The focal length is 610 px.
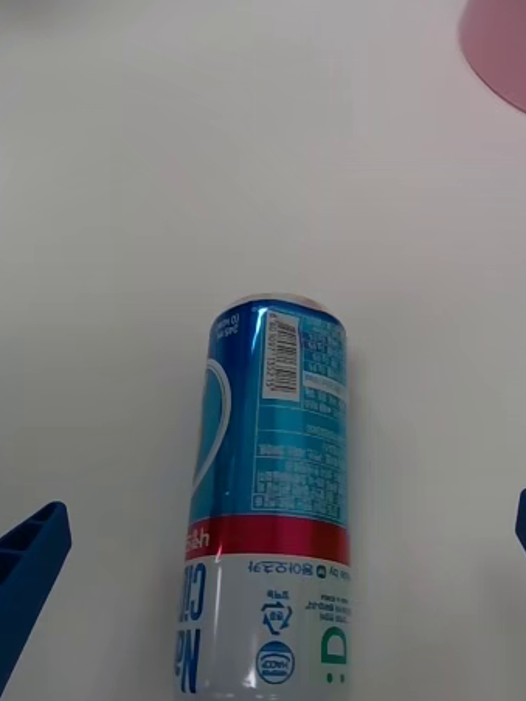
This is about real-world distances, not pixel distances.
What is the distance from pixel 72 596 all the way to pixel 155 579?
0.028m

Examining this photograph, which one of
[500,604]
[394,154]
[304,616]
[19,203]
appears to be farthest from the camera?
[394,154]

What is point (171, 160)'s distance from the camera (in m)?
0.311

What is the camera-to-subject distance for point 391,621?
21.3 cm

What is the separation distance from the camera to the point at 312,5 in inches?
15.17

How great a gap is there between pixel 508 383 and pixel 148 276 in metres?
0.166

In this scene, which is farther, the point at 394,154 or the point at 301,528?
the point at 394,154

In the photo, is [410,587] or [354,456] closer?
[410,587]

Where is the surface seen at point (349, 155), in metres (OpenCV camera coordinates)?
(0.046, -0.104, 0.322)

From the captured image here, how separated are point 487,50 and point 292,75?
117 mm

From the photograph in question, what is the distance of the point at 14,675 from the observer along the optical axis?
198 millimetres

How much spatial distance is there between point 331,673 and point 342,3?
1.269 feet

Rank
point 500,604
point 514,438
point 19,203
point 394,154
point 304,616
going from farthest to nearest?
point 394,154
point 19,203
point 514,438
point 500,604
point 304,616

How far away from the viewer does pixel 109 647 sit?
20.4 cm

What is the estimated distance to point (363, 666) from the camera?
0.674 ft

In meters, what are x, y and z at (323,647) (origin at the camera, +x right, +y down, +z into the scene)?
(0.017, 0.081, 0.167)

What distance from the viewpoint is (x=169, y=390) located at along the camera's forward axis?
0.821 feet

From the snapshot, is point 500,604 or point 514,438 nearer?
point 500,604

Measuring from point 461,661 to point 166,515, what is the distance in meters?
0.115

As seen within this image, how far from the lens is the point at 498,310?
0.280 m

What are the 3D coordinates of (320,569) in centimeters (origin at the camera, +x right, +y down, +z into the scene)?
(1.7, 6.3, 17.5)

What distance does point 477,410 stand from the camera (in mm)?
255
